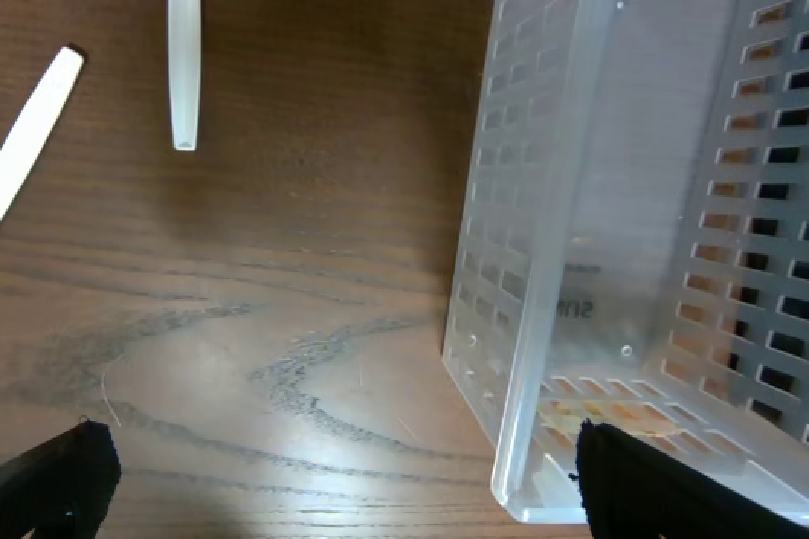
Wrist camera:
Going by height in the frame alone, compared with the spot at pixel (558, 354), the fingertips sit lower.
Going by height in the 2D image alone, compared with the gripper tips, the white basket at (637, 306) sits higher.
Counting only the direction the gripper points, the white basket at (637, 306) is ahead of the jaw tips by 0.128 m.
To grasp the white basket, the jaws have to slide right.
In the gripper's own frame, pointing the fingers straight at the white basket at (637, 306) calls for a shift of 0.137 m right and 0.041 m down.
